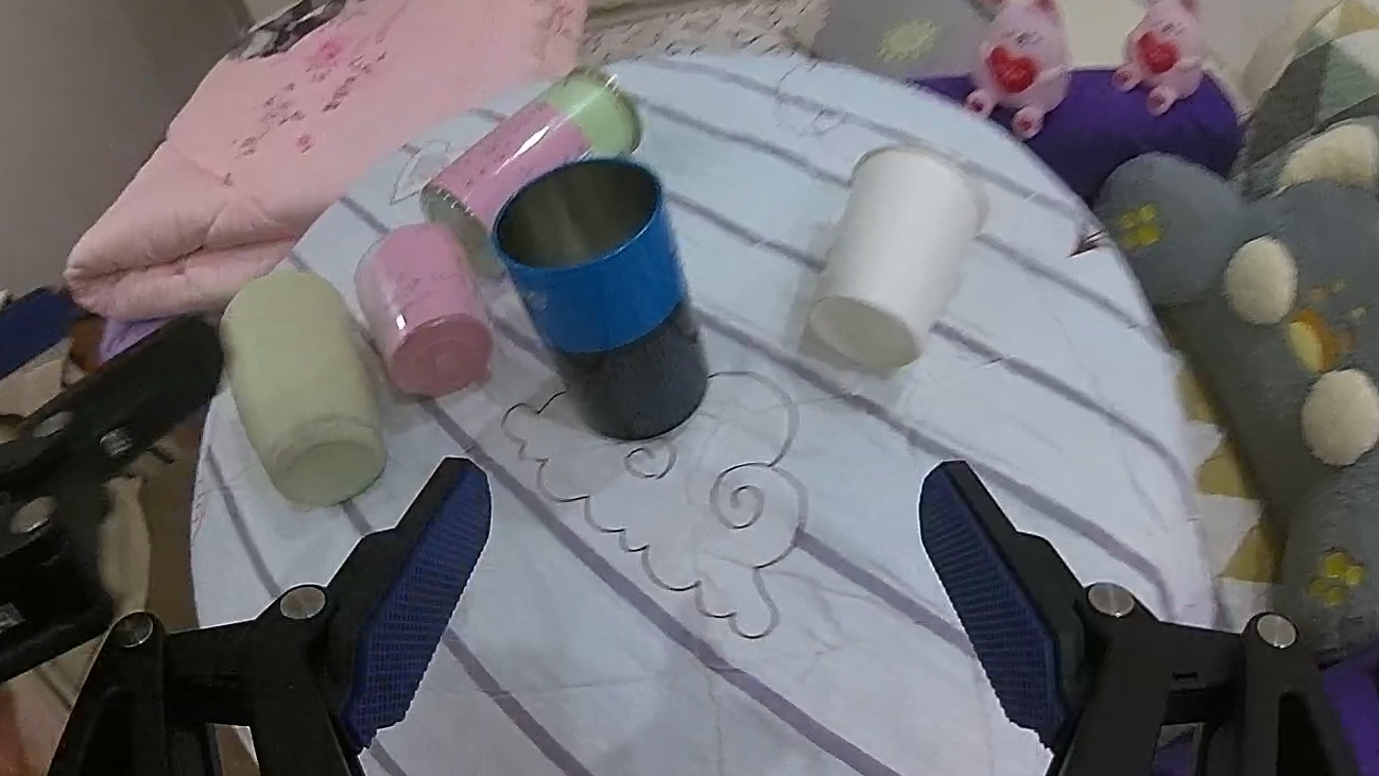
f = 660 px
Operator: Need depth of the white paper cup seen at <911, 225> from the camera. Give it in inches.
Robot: Looks like 10.9 in.
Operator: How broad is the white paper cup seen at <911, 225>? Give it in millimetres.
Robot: Around 60 mm, I'd say.
